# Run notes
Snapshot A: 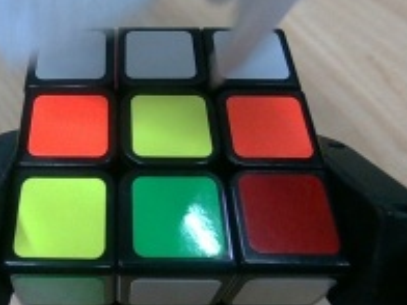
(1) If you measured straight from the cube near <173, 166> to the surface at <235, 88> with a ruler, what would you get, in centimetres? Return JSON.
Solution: {"value_cm": 2.3}
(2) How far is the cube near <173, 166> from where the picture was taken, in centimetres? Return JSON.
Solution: {"value_cm": 8.4}
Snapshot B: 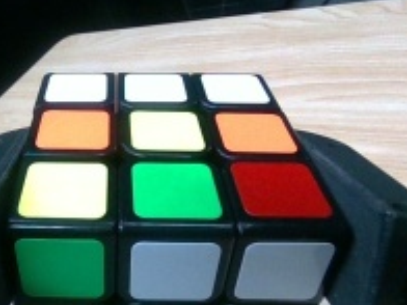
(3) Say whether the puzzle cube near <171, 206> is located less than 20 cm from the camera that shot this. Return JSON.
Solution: {"value": true}
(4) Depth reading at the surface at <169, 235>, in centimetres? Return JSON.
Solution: {"value_cm": 7.3}
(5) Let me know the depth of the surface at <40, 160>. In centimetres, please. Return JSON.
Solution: {"value_cm": 7.9}
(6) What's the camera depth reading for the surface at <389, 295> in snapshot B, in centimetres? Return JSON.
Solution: {"value_cm": 7.9}
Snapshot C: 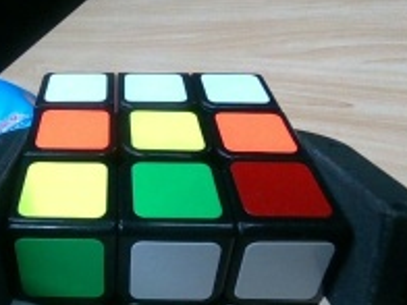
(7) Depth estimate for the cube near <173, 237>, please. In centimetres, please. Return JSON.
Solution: {"value_cm": 7.5}
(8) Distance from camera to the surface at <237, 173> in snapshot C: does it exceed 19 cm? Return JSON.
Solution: {"value": false}
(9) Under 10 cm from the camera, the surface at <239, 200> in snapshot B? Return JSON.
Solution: {"value": true}
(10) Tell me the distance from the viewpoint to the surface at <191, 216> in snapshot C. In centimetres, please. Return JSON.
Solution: {"value_cm": 7.6}
